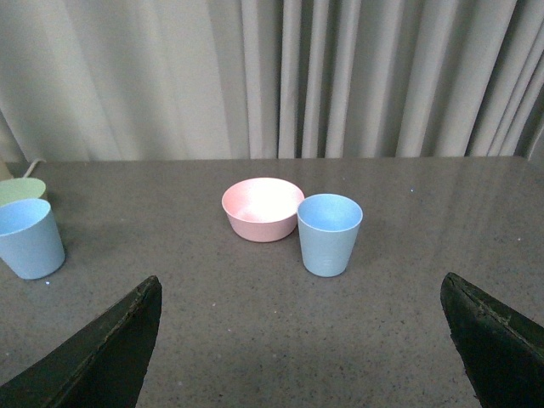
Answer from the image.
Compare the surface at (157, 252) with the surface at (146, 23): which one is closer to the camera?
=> The surface at (157, 252)
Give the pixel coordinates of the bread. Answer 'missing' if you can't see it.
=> missing
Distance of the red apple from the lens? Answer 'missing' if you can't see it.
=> missing
